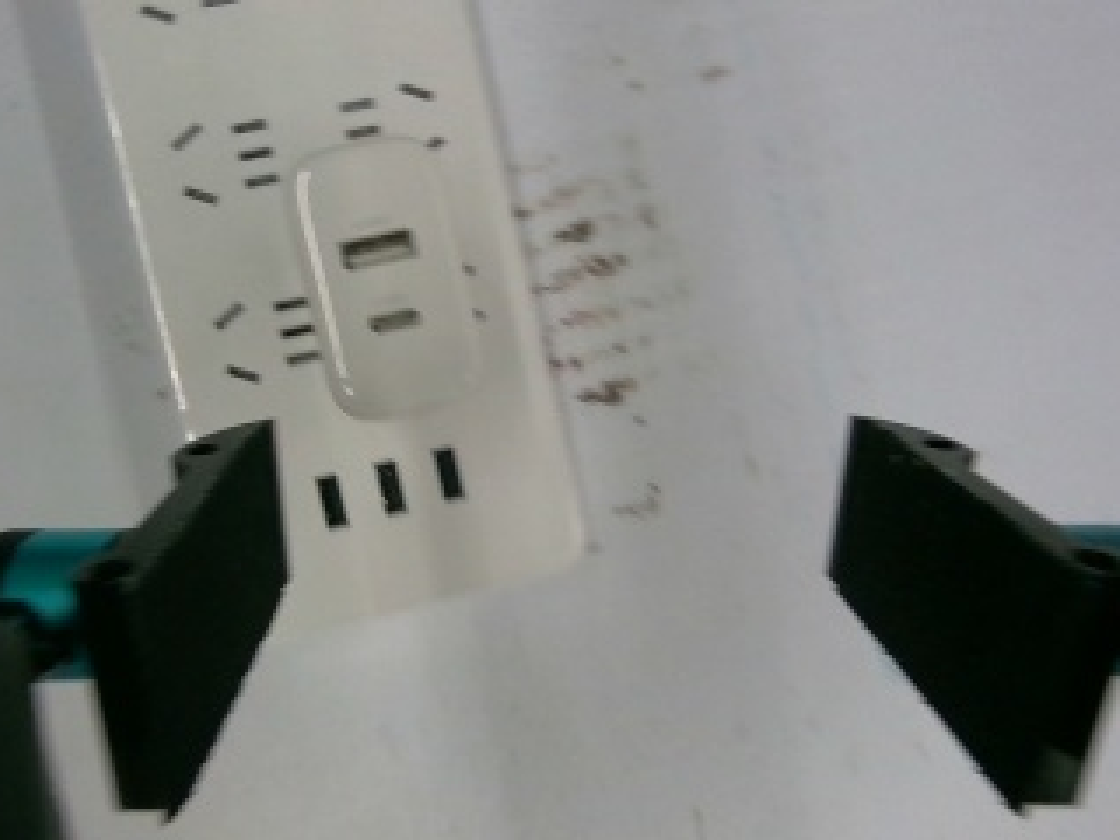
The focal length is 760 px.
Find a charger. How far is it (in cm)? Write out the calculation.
Pixel: (390, 299)
Opposite edges: (362, 140), (415, 412)
Apparent size = √((415 − 362)² + (412 − 140)²) = 277 px
Real size ≈ 6.4 cm
Depth = focal length × real size ÷ apparent size = 760 × 6.4 ÷ 277 = 17.6 cm
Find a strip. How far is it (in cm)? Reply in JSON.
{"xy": [246, 211], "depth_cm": 17.5}
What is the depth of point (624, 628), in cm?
21.3
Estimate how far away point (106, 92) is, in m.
0.172
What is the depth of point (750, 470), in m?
0.216
